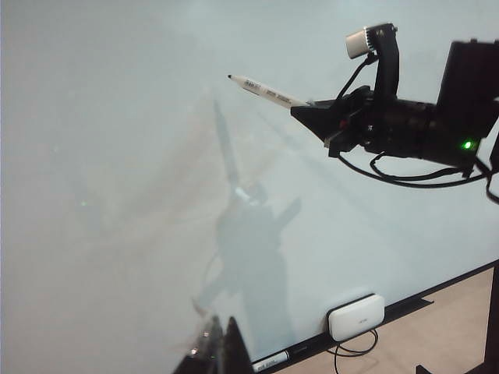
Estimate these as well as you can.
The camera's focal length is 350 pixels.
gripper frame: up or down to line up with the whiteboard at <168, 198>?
You'd move down.
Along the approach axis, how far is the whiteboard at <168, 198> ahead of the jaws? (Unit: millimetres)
I'd say 381 millimetres.
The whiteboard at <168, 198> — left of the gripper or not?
yes
